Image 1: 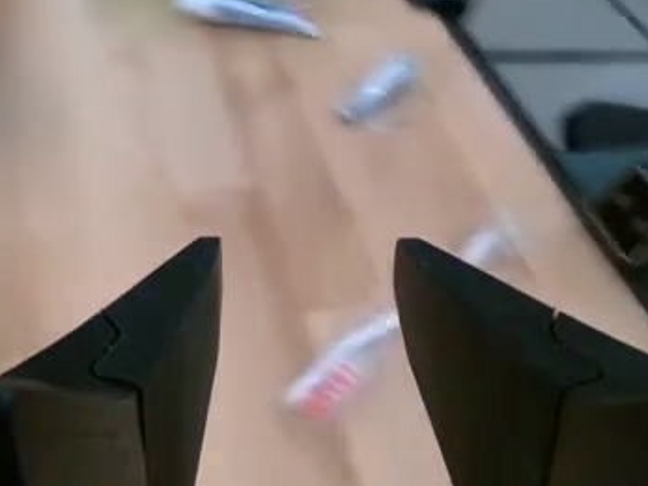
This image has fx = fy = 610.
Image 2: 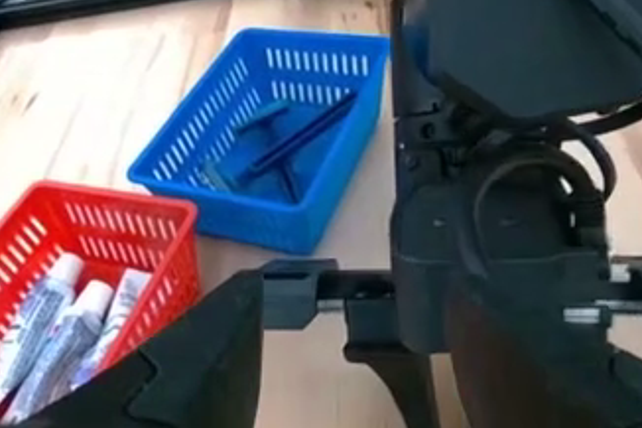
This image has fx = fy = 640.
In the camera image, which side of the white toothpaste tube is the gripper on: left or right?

Right.

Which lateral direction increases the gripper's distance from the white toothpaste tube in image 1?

Right.

